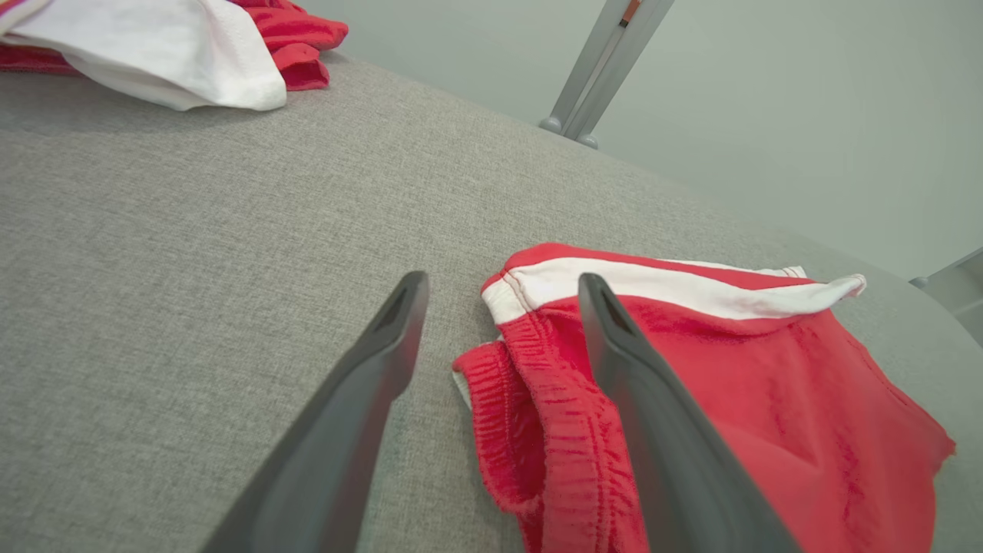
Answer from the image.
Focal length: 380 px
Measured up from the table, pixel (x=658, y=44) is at 1.9 cm.
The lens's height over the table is 14.9 cm.
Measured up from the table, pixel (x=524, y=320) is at 3.1 cm.
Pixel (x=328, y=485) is 7.8 cm above the table.
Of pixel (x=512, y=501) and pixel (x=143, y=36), pixel (x=143, y=36) is higher.
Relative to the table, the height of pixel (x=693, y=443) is 9.7 cm.
